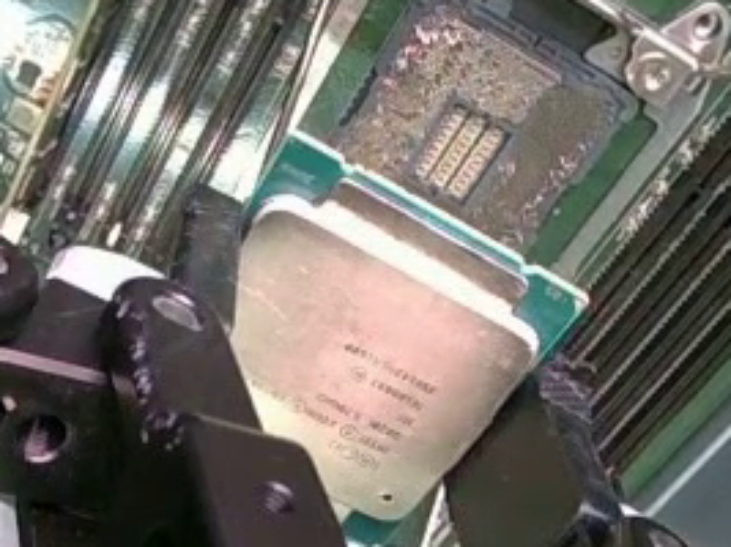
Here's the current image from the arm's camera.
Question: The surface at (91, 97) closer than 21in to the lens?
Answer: yes

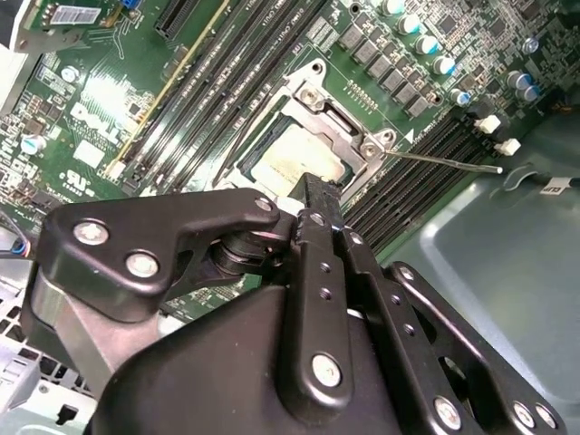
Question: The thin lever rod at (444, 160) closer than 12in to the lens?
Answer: yes

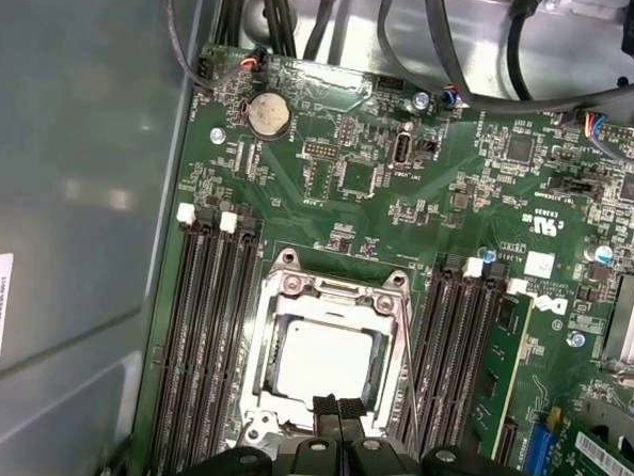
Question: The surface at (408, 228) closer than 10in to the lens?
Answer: yes

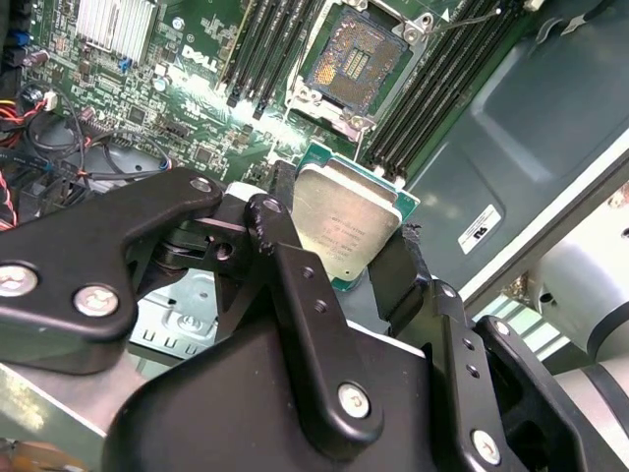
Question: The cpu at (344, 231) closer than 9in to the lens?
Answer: yes

